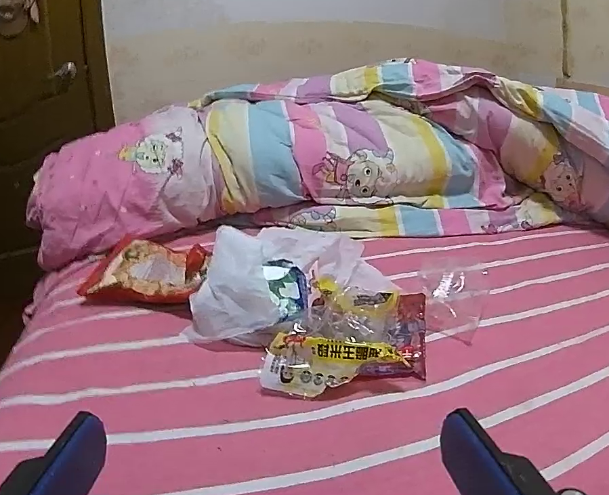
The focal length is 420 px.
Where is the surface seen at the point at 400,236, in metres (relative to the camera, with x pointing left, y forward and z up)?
(-0.153, 0.662, 0.019)

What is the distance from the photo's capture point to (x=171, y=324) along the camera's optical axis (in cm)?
43.8

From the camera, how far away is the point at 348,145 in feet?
2.302

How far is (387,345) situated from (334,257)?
0.551 ft

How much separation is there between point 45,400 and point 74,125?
1486mm

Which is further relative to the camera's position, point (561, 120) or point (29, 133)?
point (29, 133)

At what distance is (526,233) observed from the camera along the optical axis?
2.238 feet

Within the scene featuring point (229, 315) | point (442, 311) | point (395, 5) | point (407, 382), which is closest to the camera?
point (407, 382)

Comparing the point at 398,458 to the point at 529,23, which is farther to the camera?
the point at 529,23

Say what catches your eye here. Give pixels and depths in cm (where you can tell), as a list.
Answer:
- red snack bag (143, 273)
- rolled pink cartoon quilt (340, 164): 68.4 cm
- yellow snack wrapper (343, 357): 33.8 cm
- clear plastic scrap (455, 293)
- crumpled white plastic bag (252, 286): 39.7 cm

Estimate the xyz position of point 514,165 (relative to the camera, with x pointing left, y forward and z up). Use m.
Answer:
(-0.397, 0.713, 0.164)

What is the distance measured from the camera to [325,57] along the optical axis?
5.635 ft

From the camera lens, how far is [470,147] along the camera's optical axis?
717 millimetres

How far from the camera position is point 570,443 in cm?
25.8

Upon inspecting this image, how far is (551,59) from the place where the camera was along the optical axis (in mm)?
1731

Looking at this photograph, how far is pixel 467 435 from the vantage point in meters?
0.094

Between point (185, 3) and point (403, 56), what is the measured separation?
3.279ft

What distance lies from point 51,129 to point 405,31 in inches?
63.83
